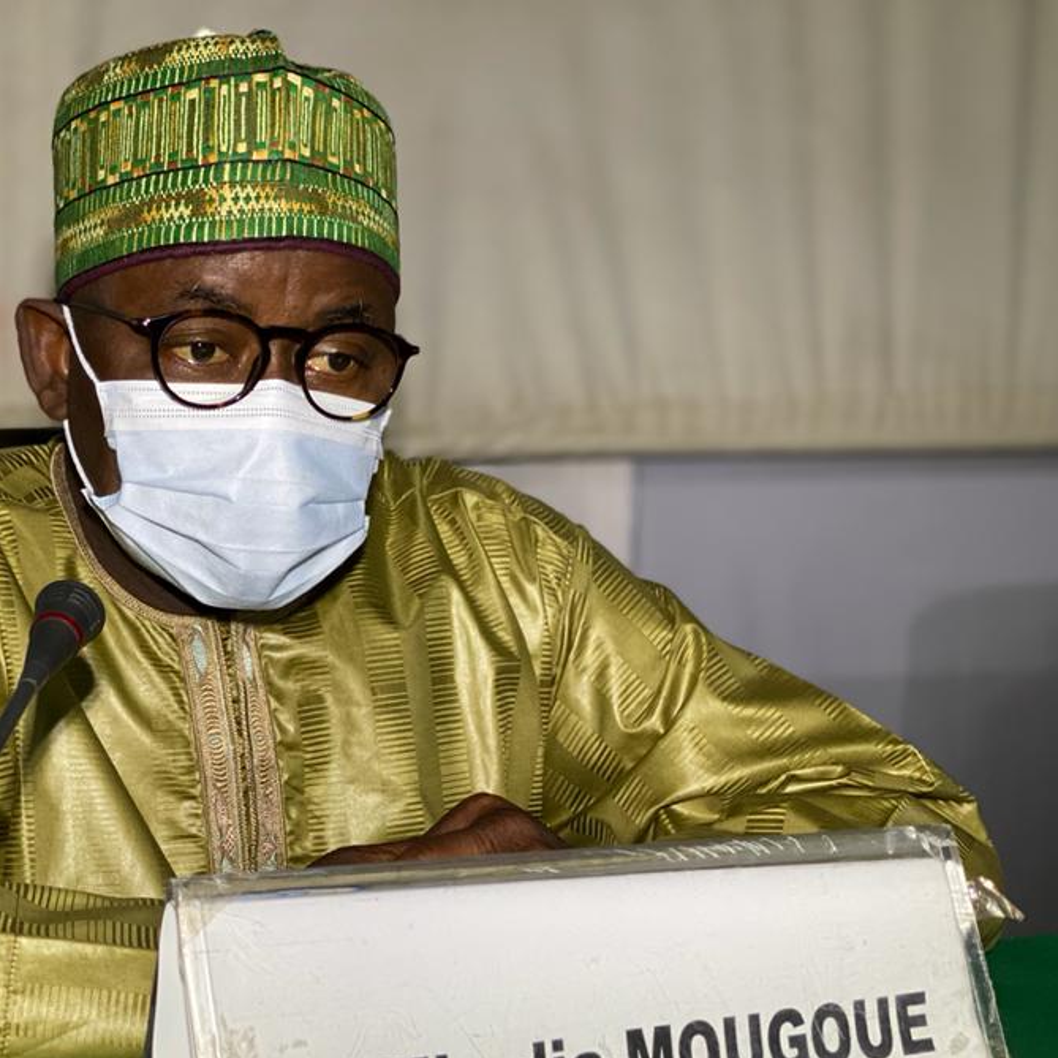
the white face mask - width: 0.15 meters
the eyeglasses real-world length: 0.17 meters
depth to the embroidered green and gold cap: 1.38 meters
